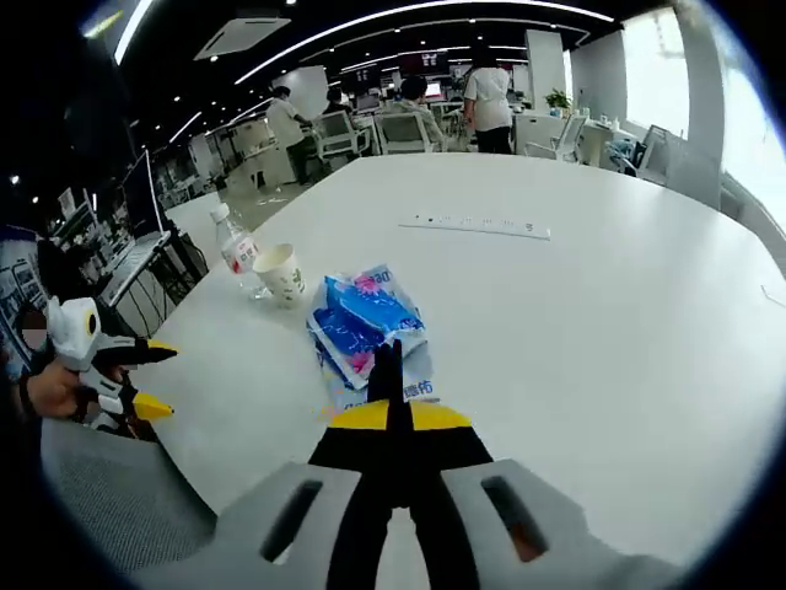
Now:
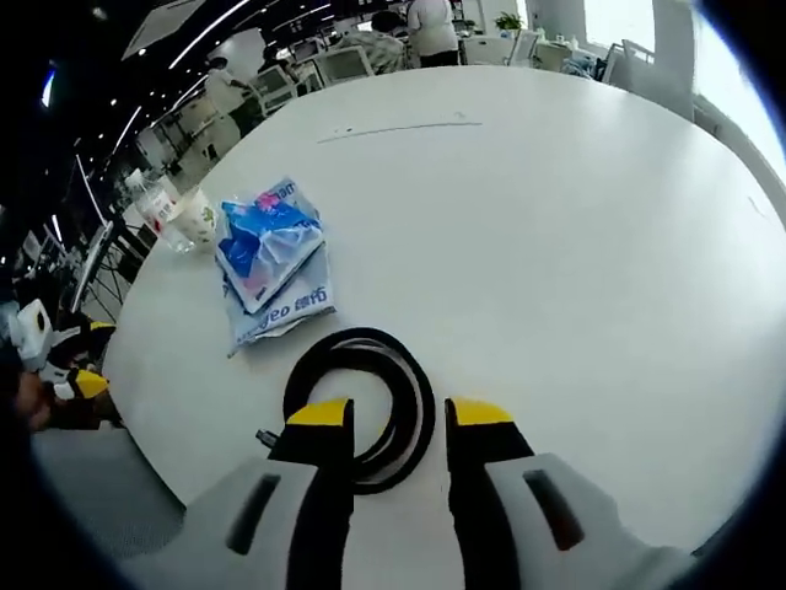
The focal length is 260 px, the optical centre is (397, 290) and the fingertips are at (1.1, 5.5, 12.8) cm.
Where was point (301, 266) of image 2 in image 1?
[406, 357]
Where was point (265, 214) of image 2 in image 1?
[367, 298]
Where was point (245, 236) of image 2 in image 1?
[347, 314]
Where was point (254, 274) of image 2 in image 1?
[357, 353]
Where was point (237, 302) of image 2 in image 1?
[338, 375]
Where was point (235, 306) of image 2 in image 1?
[335, 378]
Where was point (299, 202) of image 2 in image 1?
[396, 293]
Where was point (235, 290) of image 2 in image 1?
[334, 362]
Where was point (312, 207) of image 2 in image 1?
[411, 303]
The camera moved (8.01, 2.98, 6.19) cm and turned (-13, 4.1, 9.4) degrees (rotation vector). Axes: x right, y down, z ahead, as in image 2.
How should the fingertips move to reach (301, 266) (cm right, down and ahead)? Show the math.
Same point in image 1: (406, 357)
Lens distortion: small
With the camera's turn undone = (406, 357) rotated by (13, -4.1, -9.4) degrees = (393, 296)
Shift in x = 393 - 301 = 92 px
Pixels from centre = 393 - 397 = -4 px
Depth = (focal length · move right - pixels from centre · move ahead) / shift = (260 · 8.01 - (-4) · 6.19) / 92 = (2082.6 - (-24.76)) / 92 = 2107.36 / 92 = 22.9 cm
Right of the camera ≈ -8.8 cm
Down from the camera ≈ -2.2 cm
Offset = (right, down, depth) - fingertips = (-8.8, -2.2, 22.9) - (1.1, 5.5, 12.8) = (-9.9, -7.7, 10.1) cm
If I closed now, would that point be between the fingertips? no
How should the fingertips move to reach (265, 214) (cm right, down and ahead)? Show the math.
Same point in image 1: (367, 298)
Lens distortion: too large to triangulate
Depth ≈ 23.8 cm
Right of the camera ≈ -13.7 cm
Down from the camera ≈ -7.9 cm
Offset = (right, down, depth) - fingertips = (-13.7, -7.9, 23.8) - (1.1, 5.5, 12.8) = (-14.8, -13.4, 11.0) cm
If I closed now, would that point be between the fingertips? no
